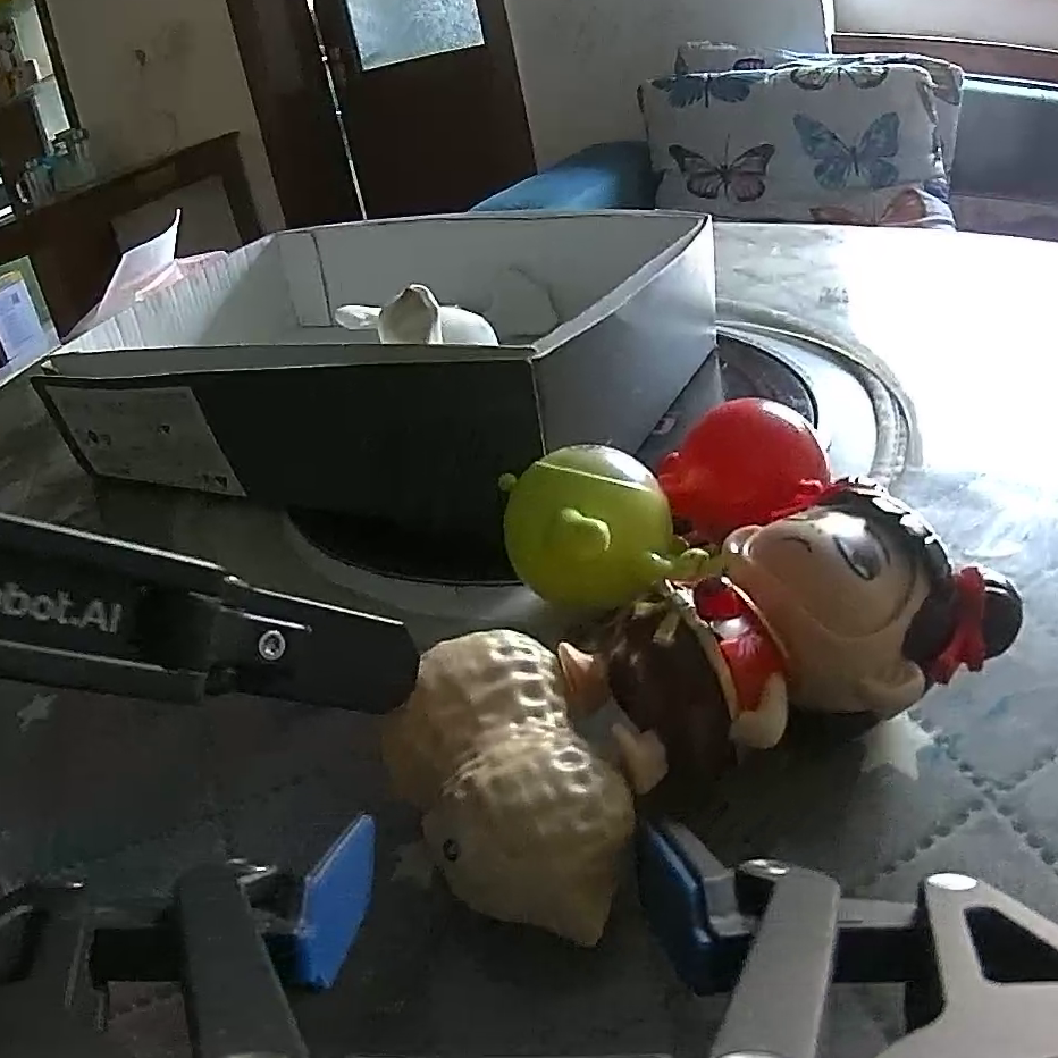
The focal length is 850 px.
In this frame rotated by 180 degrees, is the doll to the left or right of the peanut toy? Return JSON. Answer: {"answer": "left"}
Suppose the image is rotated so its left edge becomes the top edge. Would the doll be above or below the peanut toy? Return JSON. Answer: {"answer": "below"}
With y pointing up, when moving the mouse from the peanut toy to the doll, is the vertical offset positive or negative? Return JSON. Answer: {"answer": "positive"}
